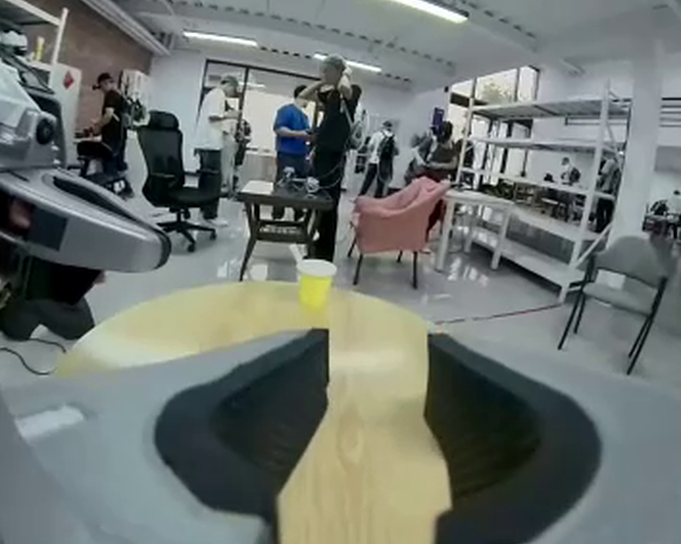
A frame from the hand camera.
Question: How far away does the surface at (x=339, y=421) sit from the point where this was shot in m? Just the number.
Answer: 0.35

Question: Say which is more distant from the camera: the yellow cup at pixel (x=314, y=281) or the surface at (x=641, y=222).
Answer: surface at (x=641, y=222)

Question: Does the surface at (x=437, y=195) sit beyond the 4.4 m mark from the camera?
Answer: No

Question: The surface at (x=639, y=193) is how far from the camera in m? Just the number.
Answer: 1.83

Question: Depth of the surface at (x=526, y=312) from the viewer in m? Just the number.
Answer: 2.16

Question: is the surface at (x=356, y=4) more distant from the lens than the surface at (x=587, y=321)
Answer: Yes

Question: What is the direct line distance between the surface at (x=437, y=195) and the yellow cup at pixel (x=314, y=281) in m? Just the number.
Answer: 1.95

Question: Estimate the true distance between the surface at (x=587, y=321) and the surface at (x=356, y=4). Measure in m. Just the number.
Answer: 4.36

